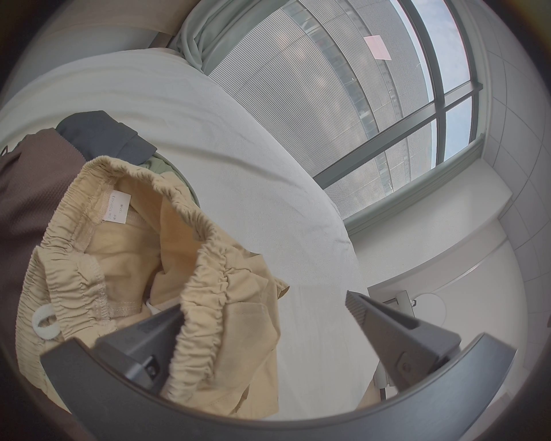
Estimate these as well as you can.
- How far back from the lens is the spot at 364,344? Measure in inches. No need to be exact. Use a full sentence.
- Looking through the camera, the spot at 364,344 is about 19 inches away.
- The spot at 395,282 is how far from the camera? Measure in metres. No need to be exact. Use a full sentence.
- From the lens, the spot at 395,282 is about 1.86 metres away.
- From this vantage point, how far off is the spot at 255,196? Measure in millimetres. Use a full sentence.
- Looking through the camera, the spot at 255,196 is about 381 millimetres away.
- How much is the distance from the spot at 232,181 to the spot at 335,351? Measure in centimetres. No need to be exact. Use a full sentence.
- The distance from the spot at 232,181 to the spot at 335,351 is 54 centimetres.
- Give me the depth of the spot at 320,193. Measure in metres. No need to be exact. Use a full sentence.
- The z-distance from the camera to the spot at 320,193 is 1.20 metres.
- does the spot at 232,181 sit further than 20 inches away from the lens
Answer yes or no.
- no
